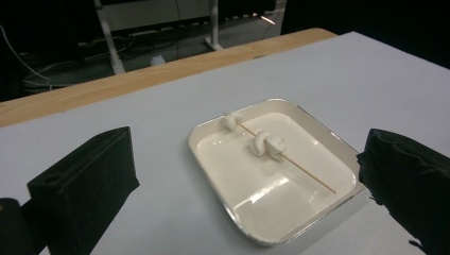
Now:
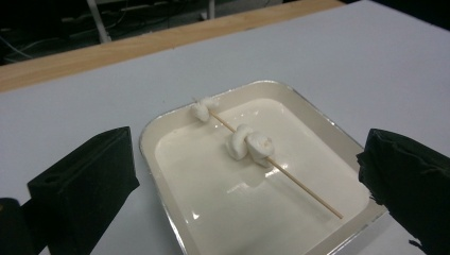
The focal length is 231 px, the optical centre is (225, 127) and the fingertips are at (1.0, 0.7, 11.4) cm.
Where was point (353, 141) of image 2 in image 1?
[346, 144]
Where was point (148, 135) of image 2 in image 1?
[192, 139]
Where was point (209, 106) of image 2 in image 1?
[236, 117]
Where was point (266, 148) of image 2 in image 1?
[281, 145]
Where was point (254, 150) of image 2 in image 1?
[272, 147]
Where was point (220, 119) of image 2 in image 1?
[244, 127]
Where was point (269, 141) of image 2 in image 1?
[282, 141]
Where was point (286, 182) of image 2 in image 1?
[294, 171]
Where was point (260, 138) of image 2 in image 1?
[276, 139]
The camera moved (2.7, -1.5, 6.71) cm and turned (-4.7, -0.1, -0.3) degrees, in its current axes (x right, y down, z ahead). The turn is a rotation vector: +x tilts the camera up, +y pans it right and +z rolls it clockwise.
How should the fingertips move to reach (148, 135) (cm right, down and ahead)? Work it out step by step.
Match in image 1: (192, 139)
Lens distortion: small
With the camera's turn undone = (192, 139) rotated by (4.7, 0.1, 0.3) degrees = (192, 120)
Parallax in x = 192 − 148 = 44 px
Pixels from centre = 192 − 225 = -33 px
Depth = (focal length × move right − pixels from centre × move ahead) ÷ parallax = (231 × 2.7 − (-33) × 6.71) ÷ 44 = (623.7 − (-221.43)) ÷ 44 = 845.13 ÷ 44 = 19.2 cm
Right of the camera = (x − centre x) × depth ÷ focal length = (148 − 225) × 19.2 ÷ 231 = -6.4 cm
Down from the camera = (y − centre y) × depth ÷ focal length = (135 − 127) × 19.2 ÷ 231 = 0.7 cm
Offset = (right, down, depth) − fingertips = (-6.4, 0.7, 19.2) − (1.0, 0.7, 11.4) = (-7.4, 0.0, 7.8) cm
Between the fingers? no
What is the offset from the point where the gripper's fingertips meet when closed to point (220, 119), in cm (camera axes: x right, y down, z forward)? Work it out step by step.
Match in image 1: (244, 127)
Lens distortion: small
With the camera's turn undone = (244, 127) rotated by (4.7, 0.1, 0.3) degrees = (245, 108)
Parallax in x = 245 − 220 = 25 px
Pixels from centre = 245 − 225 = 20 px
Depth = (focal length × move right − pixels from centre × move ahead) ÷ parallax = (231 × 2.7 − 20 × 6.71) ÷ 25 = (623.7 − 134.2) ÷ 25 = 489.5 ÷ 25 = 19.6 cm
Right of the camera = (x − centre x) × depth ÷ focal length = (220 − 225) × 19.6 ÷ 231 = -0.4 cm
Down from the camera = (y − centre y) × depth ÷ focal length = (119 − 127) × 19.6 ÷ 231 = -0.7 cm
Offset = (right, down, depth) − fingertips = (-0.4, -0.7, 19.6) − (1.0, 0.7, 11.4) = (-1.4, -1.4, 8.2) cm
Between the fingers? no
